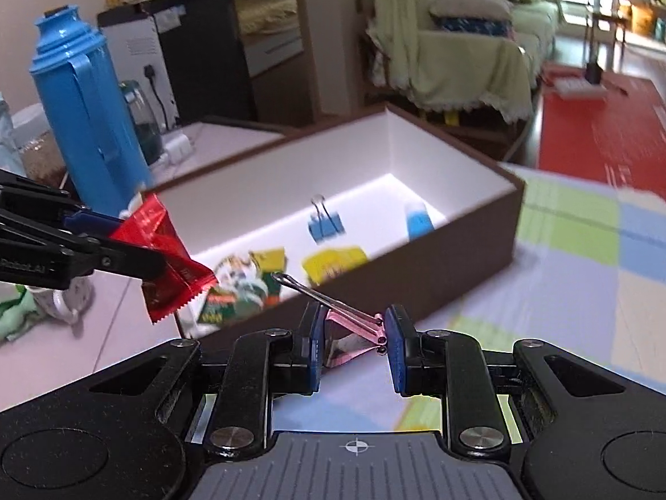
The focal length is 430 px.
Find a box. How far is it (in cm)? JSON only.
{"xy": [378, 161], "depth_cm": 61.0}
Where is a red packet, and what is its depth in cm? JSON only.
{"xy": [184, 280], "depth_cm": 24.2}
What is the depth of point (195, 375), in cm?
8.2
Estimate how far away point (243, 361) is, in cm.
8.2
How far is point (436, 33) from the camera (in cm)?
198.6
